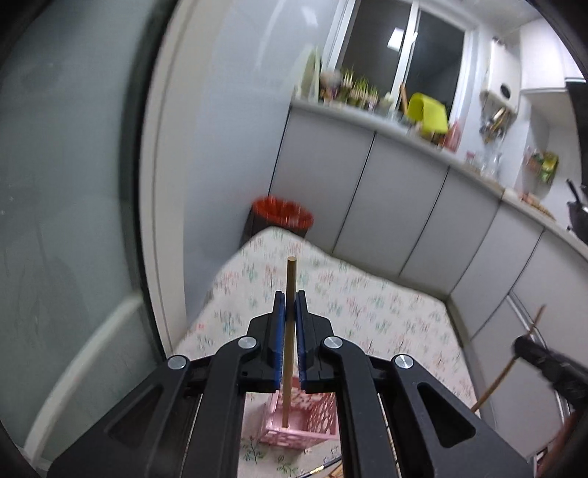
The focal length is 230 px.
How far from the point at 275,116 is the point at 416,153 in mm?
635

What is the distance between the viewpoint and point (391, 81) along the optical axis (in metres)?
1.21

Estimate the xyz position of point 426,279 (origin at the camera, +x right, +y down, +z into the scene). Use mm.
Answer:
(770, 208, 1100)

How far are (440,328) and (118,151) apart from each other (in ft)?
2.32

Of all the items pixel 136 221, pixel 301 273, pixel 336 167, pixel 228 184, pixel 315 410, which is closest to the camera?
pixel 136 221

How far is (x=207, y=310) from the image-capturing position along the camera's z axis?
1.136 ft

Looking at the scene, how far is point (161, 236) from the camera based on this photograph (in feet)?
0.69

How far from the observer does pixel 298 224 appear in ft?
2.75

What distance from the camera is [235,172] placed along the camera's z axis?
2.116 feet

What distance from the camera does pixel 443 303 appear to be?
113.3 cm

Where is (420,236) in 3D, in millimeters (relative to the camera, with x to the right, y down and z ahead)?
(658, -31, 1006)

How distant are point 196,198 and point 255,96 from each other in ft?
1.14

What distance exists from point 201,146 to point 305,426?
0.54 metres

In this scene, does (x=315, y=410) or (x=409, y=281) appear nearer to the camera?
(x=315, y=410)

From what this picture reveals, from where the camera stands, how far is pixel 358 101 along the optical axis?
1.26 m

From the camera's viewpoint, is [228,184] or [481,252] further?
[481,252]

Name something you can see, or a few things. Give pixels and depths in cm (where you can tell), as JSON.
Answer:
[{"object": "single bamboo chopstick", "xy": [290, 279]}, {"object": "basket", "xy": [301, 422], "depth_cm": 24.4}]

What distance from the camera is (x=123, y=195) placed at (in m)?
0.16
